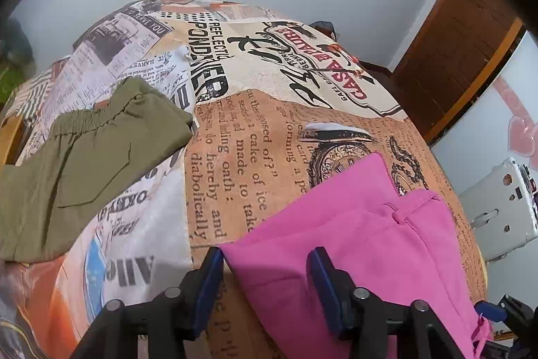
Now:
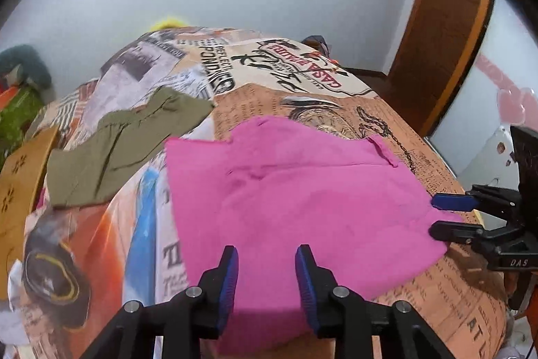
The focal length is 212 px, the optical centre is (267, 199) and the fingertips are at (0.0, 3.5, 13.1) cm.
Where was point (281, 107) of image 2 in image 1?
[299, 143]
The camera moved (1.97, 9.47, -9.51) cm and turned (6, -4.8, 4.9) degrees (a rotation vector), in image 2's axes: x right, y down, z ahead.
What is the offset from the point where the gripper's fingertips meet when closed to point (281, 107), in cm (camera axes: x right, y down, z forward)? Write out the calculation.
Same point in image 1: (299, 143)
Lens distortion: too large to triangulate
Depth ≈ 27.8 cm
Right of the camera ≈ 2.0 cm
Down from the camera ≈ -12.8 cm
From the fingertips = (right, down, depth) - fingertips = (2.0, -12.8, 27.8) - (0.0, 3.5, 13.1) = (2.0, -16.3, 14.7) cm
Between the fingers? no
